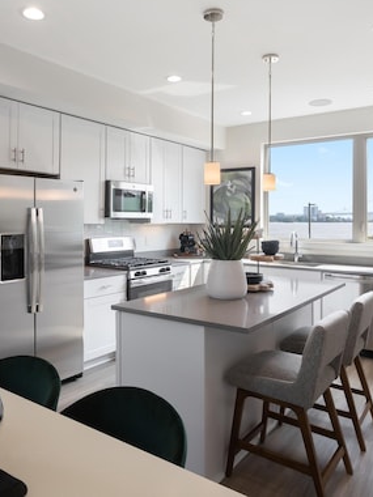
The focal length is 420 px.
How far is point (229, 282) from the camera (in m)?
2.56
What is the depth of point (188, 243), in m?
5.75
